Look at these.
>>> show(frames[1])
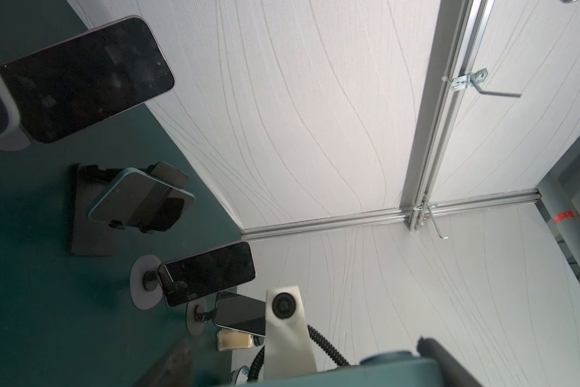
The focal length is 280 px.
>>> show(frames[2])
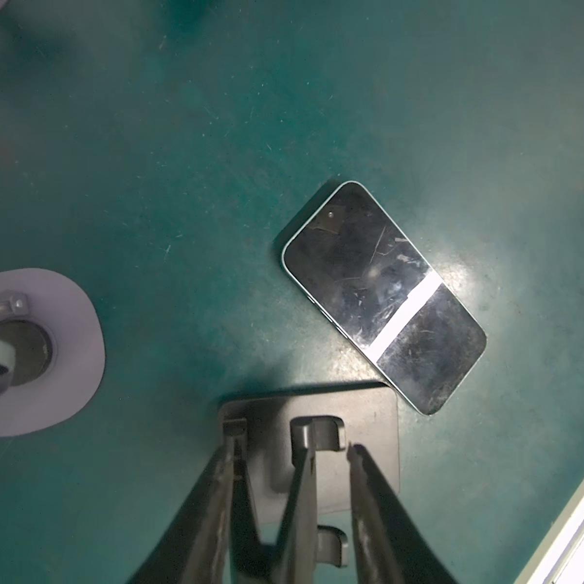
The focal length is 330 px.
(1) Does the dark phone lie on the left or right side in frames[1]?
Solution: Left
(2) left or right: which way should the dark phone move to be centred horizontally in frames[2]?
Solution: Left
